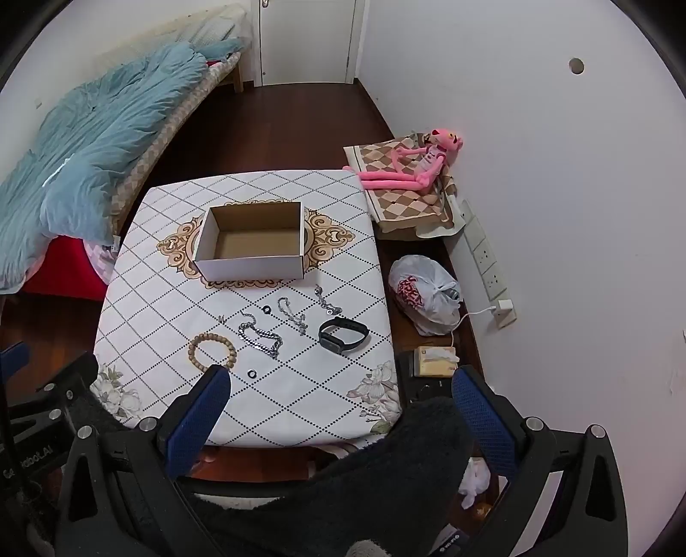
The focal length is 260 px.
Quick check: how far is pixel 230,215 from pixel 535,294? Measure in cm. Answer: 72.2 centimeters
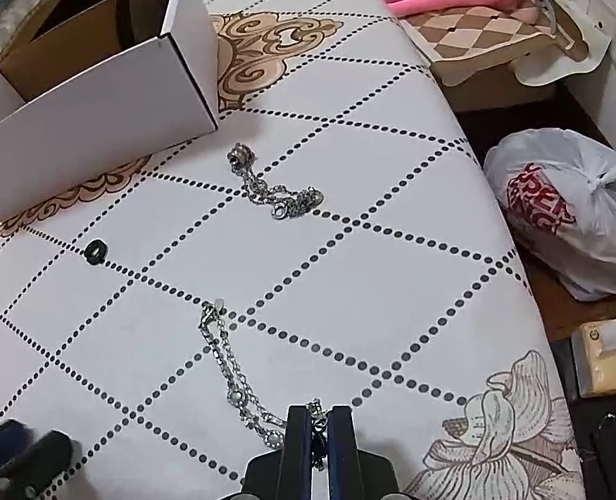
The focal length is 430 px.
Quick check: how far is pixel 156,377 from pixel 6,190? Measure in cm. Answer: 17.9 centimeters
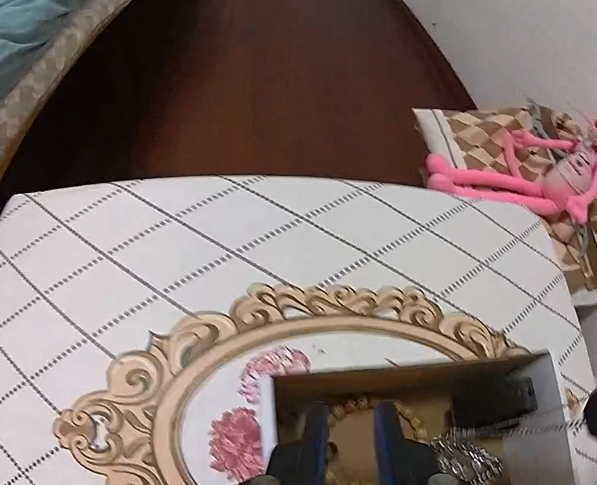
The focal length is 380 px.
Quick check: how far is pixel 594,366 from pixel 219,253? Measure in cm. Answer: 81.6 centimeters
